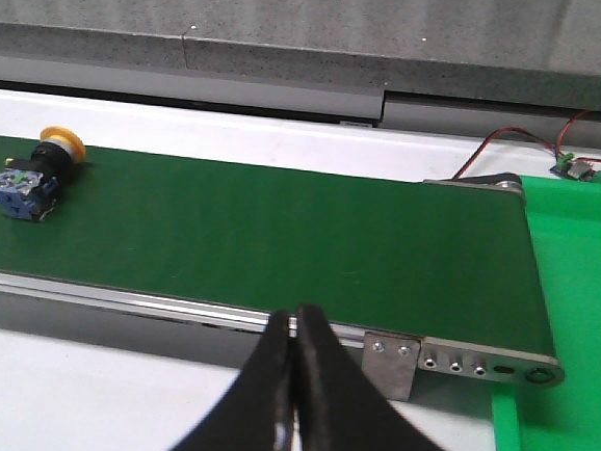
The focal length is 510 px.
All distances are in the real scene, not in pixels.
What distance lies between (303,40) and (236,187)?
0.731ft

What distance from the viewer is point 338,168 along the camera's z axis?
0.535 meters

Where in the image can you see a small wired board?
(575, 166)

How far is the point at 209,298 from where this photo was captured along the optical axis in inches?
12.97

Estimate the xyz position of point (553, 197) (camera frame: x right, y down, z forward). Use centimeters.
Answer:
(22.8, -2.5, 47.0)

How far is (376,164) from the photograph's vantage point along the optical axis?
1.770 feet

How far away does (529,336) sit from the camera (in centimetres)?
30.9

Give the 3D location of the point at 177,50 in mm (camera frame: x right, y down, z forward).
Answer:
(-135, -192, 554)

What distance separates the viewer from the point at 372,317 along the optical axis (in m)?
0.319

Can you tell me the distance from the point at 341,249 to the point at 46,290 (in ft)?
0.657

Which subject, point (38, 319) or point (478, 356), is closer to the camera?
point (478, 356)

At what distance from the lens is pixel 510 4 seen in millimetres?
619

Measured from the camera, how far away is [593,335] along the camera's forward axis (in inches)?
15.26

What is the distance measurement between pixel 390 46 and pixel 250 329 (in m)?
0.349

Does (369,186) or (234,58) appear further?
(234,58)

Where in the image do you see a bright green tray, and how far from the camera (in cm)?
(579, 282), 42.5 cm

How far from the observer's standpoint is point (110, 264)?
0.348 m

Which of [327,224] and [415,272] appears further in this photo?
[327,224]

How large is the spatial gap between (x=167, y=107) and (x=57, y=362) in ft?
1.149
